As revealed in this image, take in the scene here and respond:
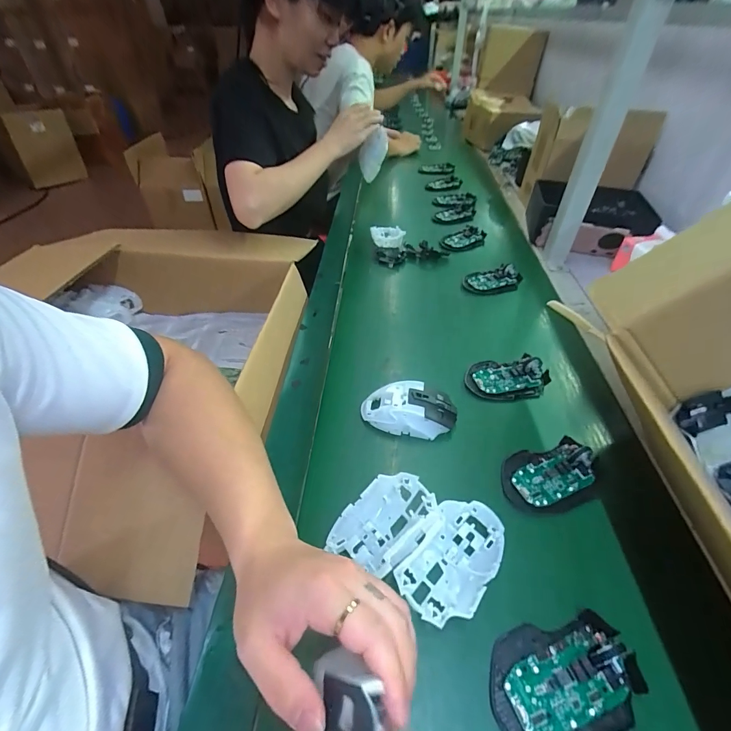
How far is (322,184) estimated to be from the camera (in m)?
0.919

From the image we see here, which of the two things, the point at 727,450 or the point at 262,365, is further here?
the point at 262,365

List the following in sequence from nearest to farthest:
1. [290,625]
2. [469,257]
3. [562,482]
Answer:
[290,625], [562,482], [469,257]

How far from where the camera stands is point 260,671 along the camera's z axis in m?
0.216

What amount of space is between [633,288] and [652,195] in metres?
0.582

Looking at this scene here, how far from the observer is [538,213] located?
82.0 centimetres

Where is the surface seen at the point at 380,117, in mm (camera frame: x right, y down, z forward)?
(31, -507, 764)

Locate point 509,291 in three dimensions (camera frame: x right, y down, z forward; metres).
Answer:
(0.270, -0.138, 0.701)

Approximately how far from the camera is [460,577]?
0.341m

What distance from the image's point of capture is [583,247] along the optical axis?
0.777 meters

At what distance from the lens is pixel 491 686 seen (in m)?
0.286

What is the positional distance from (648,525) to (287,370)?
0.628 meters

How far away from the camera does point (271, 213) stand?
0.676 metres

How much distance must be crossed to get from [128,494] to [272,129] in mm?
670

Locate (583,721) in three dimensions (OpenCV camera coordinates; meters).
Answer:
(0.158, 0.257, 0.270)

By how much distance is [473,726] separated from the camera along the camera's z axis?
27.5 cm

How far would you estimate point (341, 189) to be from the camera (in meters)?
1.200

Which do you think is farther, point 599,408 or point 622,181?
point 622,181

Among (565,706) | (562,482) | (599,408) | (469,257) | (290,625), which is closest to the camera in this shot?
(290,625)

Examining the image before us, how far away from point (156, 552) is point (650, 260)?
2.168ft

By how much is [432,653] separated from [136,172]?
2.403 meters

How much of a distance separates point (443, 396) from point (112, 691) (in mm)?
404

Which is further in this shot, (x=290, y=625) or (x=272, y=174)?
(x=272, y=174)
